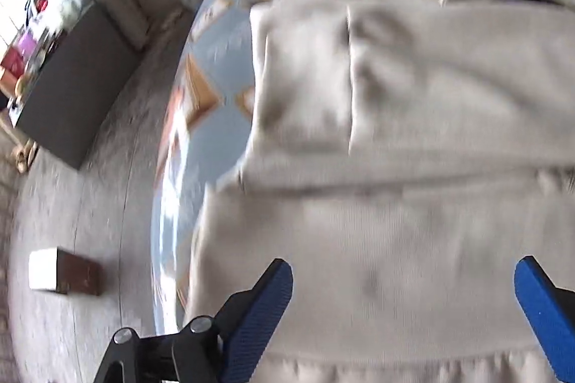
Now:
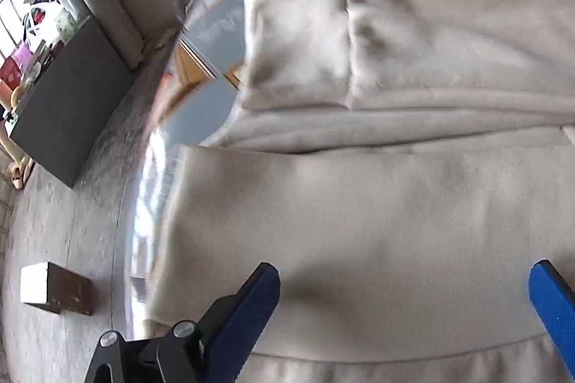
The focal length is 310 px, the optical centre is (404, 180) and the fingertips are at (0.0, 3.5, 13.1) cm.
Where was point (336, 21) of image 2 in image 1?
[339, 58]
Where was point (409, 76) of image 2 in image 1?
[403, 124]
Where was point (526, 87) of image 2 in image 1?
[508, 139]
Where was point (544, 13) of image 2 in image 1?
[540, 45]
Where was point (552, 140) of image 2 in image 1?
[525, 188]
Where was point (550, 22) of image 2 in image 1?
[544, 56]
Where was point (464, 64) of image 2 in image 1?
[453, 111]
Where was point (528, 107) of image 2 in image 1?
[508, 156]
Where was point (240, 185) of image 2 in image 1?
[258, 224]
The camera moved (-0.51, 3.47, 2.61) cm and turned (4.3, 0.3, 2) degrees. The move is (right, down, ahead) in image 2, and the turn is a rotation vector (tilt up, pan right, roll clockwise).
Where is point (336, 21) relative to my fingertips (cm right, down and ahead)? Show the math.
Match in image 1: (339, 58)
Lens distortion: too large to triangulate
Estimated depth ≈ 17.5 cm
Right of the camera ≈ -4.3 cm
Down from the camera ≈ -10.1 cm
Offset = (right, down, depth) − fingertips = (-4.3, -10.1, 17.5) − (0.0, 3.5, 13.1) = (-4.3, -13.6, 4.4) cm
Between the fingers? no
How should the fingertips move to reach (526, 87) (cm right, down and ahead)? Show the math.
Match in image 1: (508, 139)
Lens distortion: too large to triangulate
Estimated depth ≈ 14.6 cm
Right of the camera ≈ 6.3 cm
Down from the camera ≈ -4.8 cm
Offset = (right, down, depth) − fingertips = (6.3, -4.8, 14.6) − (0.0, 3.5, 13.1) = (6.3, -8.3, 1.5) cm
Between the fingers? no
